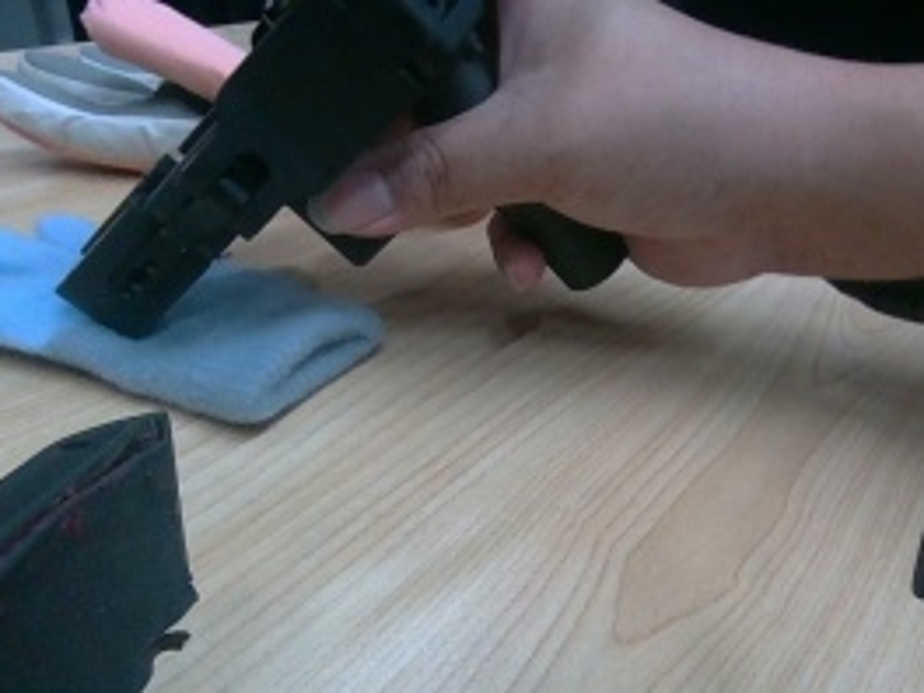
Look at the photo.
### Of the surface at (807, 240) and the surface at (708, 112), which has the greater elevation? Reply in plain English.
The surface at (708, 112) is higher.

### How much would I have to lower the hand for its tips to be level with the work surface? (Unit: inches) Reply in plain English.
The drop is 2.0 in.

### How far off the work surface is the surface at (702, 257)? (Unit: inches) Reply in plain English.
Its height is 1.6 in.

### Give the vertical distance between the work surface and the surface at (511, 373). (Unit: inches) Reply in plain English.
Its height is 0.0 in.

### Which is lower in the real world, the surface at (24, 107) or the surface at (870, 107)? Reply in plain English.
The surface at (24, 107) is lower.

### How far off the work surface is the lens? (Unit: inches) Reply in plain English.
It's 5.0 in up.

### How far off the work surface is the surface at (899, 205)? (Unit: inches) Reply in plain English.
It's 2.5 in up.

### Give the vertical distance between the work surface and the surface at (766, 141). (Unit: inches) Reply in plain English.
Its height is 2.9 in.

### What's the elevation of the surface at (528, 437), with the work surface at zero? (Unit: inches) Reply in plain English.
Its height is 0.0 in.

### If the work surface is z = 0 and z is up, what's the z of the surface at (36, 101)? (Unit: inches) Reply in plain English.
Its height is 1.1 in.

